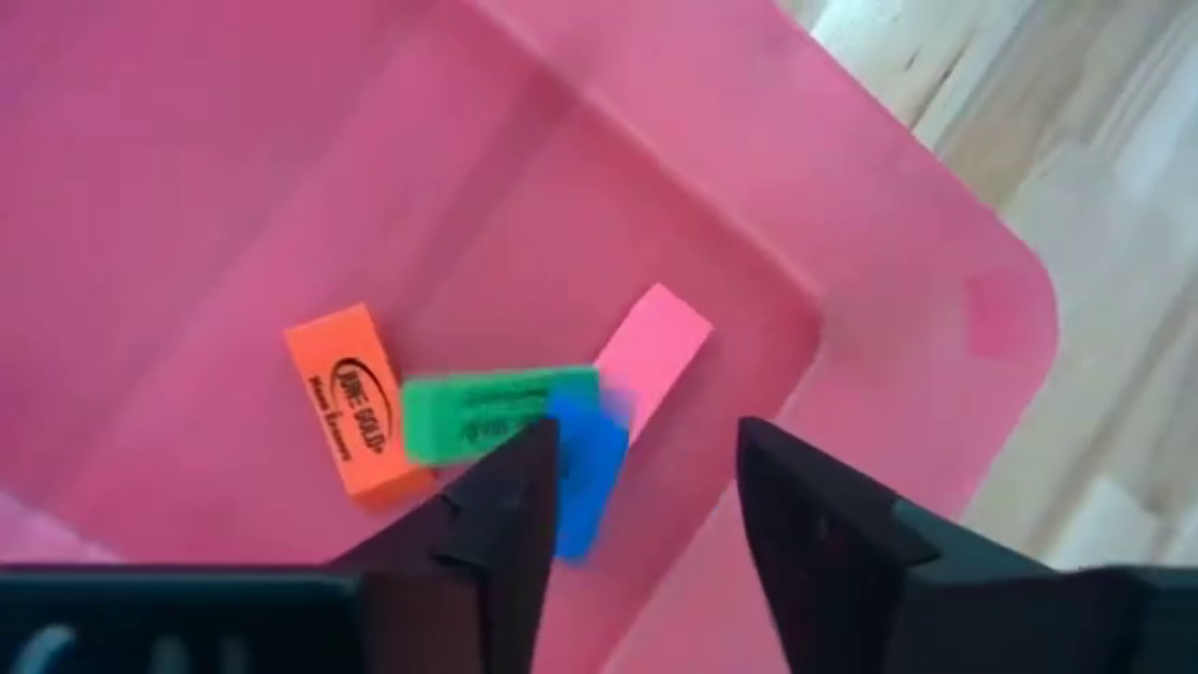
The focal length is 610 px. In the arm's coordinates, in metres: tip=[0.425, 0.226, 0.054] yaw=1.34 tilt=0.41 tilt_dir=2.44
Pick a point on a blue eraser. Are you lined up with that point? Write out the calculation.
Blue eraser: at (592, 422)
Going straight down, the gripper lands at: (605, 420)
Gap right in the image ~ -0.003 m
Gap up in the image ~ 0.000 m
Image right, in the arm's axes = (cos(yaw), sin(yaw)) = (cos(1.34), sin(1.34)) = (0.229, 0.973)
Image up, in the arm's axes = (-sin(yaw), cos(yaw)) = (-0.973, 0.229)
Move = gap right * image right + gap up * image up = -0.003 * (0.229, 0.973) + 0.000 * (-0.973, 0.229) = (-0.001, -0.003) m
New position = tip + move = (0.425, 0.226) + (-0.001, -0.003) = (0.424, 0.223) m
Distance to move = sqrt((-0.001)**2 + (-0.003)**2) = 0.003 m
Lined up (within 0.02 m)? 0.003 < 0.02, so yes
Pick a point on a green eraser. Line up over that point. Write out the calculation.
Green eraser: at (468, 410)
Going straight down, the gripper lands at: (605, 420)
Gap right in the image ~ -0.035 m
Gap up in the image ~ 0.003 m
Image right, in the arm's axes = (cos(yaw), sin(yaw)) = (cos(1.34), sin(1.34)) = (0.229, 0.973)
Image up, in the arm's axes = (-sin(yaw), cos(yaw)) = (-0.973, 0.229)
Move = gap right * image right + gap up * image up = -0.035 * (0.229, 0.973) + 0.003 * (-0.973, 0.229) = (-0.011, -0.033) m
New position = tip + move = (0.425, 0.226) + (-0.011, -0.033) = (0.414, 0.193) m
Distance to move = sqrt((-0.011)**2 + (-0.033)**2) = 0.035 m
Lined up before moving (within 0.02 m)? 0.035 >= 0.02, so no
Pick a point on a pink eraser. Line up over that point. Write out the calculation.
Pink eraser: at (659, 337)
Going straight down, the gripper lands at: (605, 420)
Gap right in the image ~ 0.018 m
Gap up in the image ~ 0.022 m
Image right, in the arm's axes = (cos(yaw), sin(yaw)) = (cos(1.34), sin(1.34)) = (0.229, 0.973)
Image up, in the arm's axes = (-sin(yaw), cos(yaw)) = (-0.973, 0.229)
Move = gap right * image right + gap up * image up = 0.018 * (0.229, 0.973) + 0.022 * (-0.973, 0.229) = (-0.017, 0.023) m
New position = tip + move = (0.425, 0.226) + (-0.017, 0.023) = (0.408, 0.249) m
Distance to move = sqrt((-0.017)**2 + 0.023**2) = 0.029 m
Lined up before moving (within 0.02 m)? 0.029 >= 0.02, so no
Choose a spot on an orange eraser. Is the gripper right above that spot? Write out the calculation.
Orange eraser: at (334, 345)
Going straight down, the gripper lands at: (605, 420)
Gap right in the image ~ -0.067 m
Gap up in the image ~ 0.020 m
Image right, in the arm's axes = (cos(yaw), sin(yaw)) = (cos(1.34), sin(1.34)) = (0.229, 0.973)
Image up, in the arm's axes = (-sin(yaw), cos(yaw)) = (-0.973, 0.229)
Move = gap right * image right + gap up * image up = -0.067 * (0.229, 0.973) + 0.020 * (-0.973, 0.229) = (-0.035, -0.061) m
New position = tip + move = (0.425, 0.226) + (-0.035, -0.061) = (0.390, 0.165) m
Distance to move = sqrt((-0.035)**2 + (-0.061)**2) = 0.070 m
Lined up (within 0.02 m)? 0.070 >= 0.02, so no
